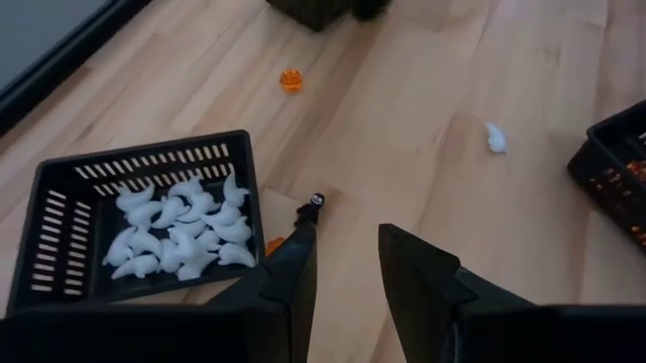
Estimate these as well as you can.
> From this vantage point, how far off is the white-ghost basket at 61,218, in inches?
9.4
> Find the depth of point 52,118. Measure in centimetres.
31.8
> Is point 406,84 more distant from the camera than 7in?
yes
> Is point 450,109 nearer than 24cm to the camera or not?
no
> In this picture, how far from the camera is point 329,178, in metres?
0.299
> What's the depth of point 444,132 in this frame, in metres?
0.327
